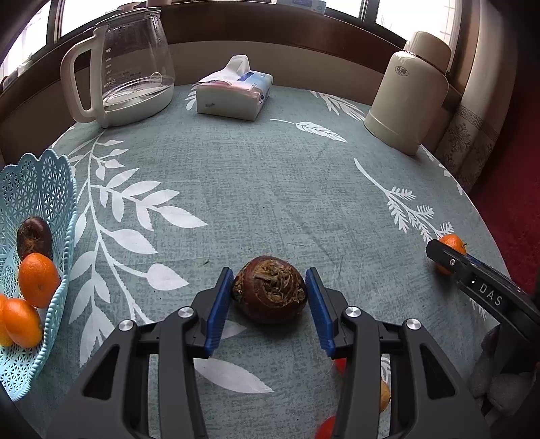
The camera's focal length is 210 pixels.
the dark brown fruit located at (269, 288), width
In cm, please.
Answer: 3.8cm.
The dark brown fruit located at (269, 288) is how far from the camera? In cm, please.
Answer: 10.4cm.
